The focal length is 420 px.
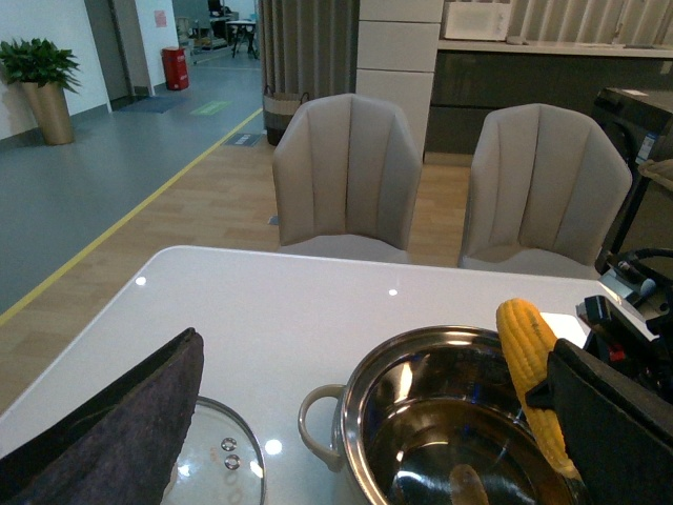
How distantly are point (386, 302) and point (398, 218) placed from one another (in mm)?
702

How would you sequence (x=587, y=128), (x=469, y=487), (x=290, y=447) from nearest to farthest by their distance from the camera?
(x=469, y=487) < (x=290, y=447) < (x=587, y=128)

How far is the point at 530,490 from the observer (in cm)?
38.1

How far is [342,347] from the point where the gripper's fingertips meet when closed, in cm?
52.3

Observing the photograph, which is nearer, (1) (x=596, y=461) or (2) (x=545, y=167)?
(1) (x=596, y=461)

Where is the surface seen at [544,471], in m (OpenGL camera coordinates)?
(0.187, -0.192, -0.374)

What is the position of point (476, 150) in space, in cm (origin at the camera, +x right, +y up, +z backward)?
(42.6, 32.7, -126.8)

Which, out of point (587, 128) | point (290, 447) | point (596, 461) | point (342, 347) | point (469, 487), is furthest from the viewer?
point (587, 128)

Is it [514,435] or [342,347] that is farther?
[342,347]

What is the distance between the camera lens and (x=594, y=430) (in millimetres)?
83

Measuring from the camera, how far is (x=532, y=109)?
1.247m

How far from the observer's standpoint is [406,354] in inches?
15.69

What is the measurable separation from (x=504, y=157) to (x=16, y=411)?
1.284 meters

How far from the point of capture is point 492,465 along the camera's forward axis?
15.85 inches

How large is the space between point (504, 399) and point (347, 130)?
106.1 cm

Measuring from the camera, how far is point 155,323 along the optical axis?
0.655 m

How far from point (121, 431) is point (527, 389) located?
1.013 ft

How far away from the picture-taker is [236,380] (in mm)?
554

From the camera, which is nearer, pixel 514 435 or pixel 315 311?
pixel 514 435

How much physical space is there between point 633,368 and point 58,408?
0.601 metres

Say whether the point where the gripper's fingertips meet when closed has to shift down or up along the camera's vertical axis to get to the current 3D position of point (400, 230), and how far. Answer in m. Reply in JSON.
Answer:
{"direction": "up", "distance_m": 0.114}

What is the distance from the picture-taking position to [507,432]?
1.333 feet

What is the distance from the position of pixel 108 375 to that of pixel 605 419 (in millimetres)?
609

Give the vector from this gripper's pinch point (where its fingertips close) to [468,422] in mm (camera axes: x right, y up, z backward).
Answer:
(126, -145, -323)

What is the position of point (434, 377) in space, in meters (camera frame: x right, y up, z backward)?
(0.099, -0.118, -0.419)

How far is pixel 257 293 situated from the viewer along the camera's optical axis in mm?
729

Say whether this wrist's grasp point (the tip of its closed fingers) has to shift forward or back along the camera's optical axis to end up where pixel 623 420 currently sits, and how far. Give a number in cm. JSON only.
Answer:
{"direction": "back", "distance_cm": 2.5}
